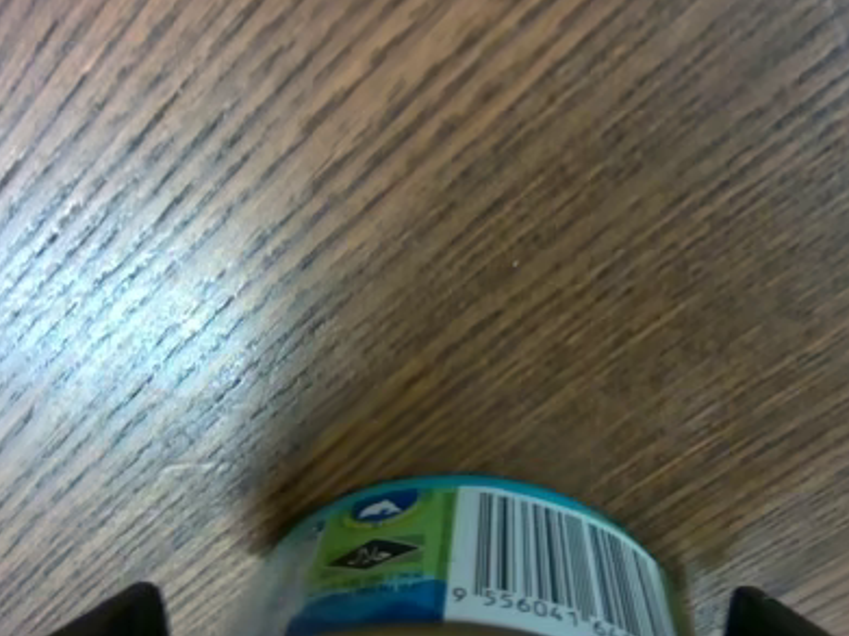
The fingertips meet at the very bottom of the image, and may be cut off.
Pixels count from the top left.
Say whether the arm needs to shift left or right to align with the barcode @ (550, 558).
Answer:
right
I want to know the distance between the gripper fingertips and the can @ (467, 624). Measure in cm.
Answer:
2.0 cm
